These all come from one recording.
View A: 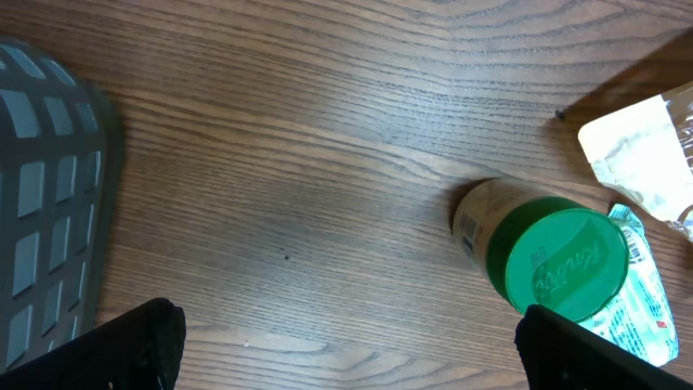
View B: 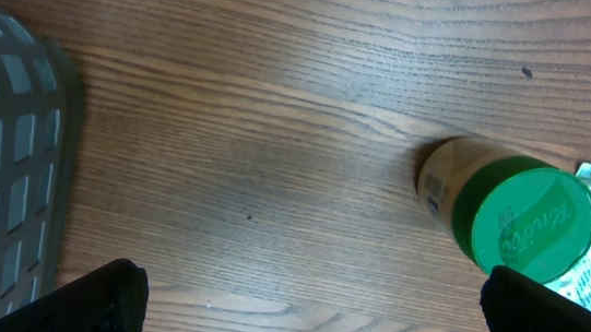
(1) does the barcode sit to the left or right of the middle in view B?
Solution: Right
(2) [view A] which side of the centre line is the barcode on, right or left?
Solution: Right
